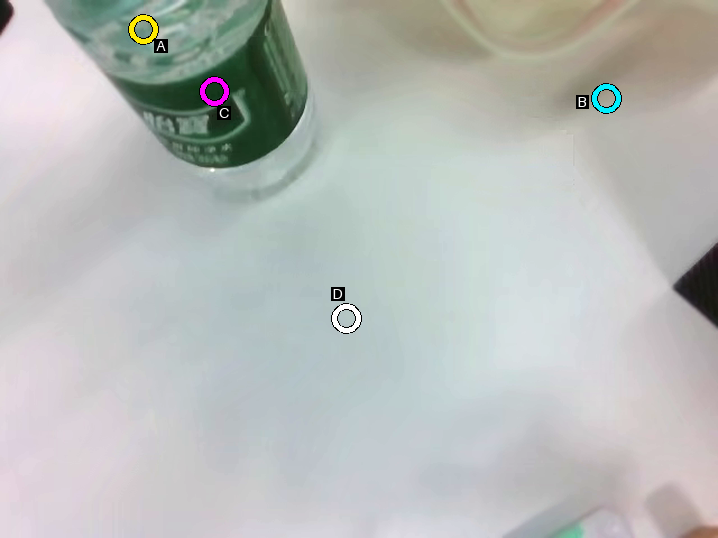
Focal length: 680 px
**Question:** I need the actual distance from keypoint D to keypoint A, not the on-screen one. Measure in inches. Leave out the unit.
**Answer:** 4.7

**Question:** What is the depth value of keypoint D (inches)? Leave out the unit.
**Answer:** 9.8

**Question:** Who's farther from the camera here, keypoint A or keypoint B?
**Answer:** keypoint B

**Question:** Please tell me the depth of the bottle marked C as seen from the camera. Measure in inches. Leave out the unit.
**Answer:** 8.0

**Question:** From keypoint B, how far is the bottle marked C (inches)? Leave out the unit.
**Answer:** 6.0

